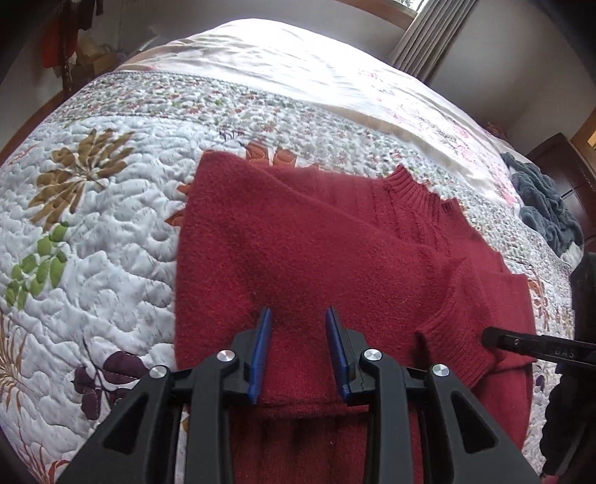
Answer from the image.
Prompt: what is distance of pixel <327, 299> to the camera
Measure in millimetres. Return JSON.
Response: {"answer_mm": 138}

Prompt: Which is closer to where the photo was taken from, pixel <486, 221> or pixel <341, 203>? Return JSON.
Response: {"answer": "pixel <341, 203>"}

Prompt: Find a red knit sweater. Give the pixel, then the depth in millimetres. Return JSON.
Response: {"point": [317, 253], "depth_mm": 151}

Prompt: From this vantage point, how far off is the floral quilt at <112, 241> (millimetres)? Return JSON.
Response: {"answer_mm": 116}

